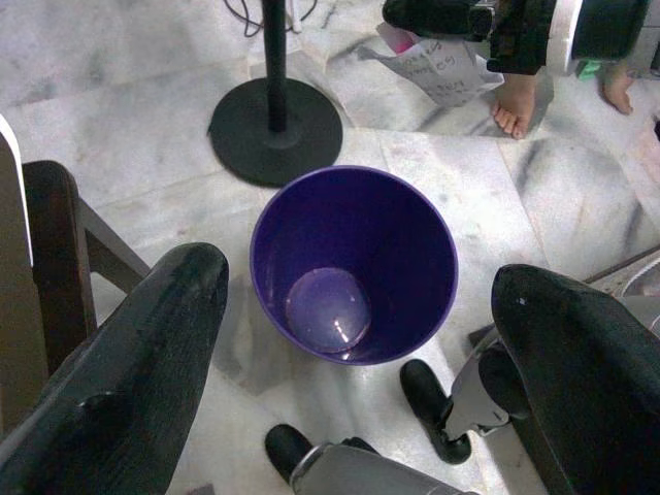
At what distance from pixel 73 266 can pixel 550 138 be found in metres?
1.06

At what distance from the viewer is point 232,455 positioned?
27.58 inches

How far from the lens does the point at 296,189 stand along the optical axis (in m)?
0.57

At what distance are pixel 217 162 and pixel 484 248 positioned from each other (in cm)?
59.9

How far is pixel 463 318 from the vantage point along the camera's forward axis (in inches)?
32.91

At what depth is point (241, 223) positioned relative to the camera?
2.785 ft

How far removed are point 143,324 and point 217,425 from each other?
2.382ft

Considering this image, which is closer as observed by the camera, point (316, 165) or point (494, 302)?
point (494, 302)

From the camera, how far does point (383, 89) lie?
3.313 feet

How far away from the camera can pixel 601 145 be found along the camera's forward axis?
105.1 centimetres

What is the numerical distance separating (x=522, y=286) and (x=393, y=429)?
0.72m

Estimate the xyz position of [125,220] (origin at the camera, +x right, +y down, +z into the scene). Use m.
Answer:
(-0.406, -0.062, 0.822)

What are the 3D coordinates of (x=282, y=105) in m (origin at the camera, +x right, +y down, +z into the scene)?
(-0.101, -0.294, 0.842)

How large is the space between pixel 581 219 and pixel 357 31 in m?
0.71

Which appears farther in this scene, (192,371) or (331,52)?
(331,52)

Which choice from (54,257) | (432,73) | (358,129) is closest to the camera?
(432,73)

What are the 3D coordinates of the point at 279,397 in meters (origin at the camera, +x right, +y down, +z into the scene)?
(-0.092, 0.257, 0.740)

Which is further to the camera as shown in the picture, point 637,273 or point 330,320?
point 330,320

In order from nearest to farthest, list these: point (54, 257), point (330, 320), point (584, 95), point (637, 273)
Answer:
point (54, 257)
point (637, 273)
point (330, 320)
point (584, 95)

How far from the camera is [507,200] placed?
0.95 meters

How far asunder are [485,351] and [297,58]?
82.1 cm

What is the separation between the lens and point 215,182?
0.87 m

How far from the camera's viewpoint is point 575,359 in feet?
0.24
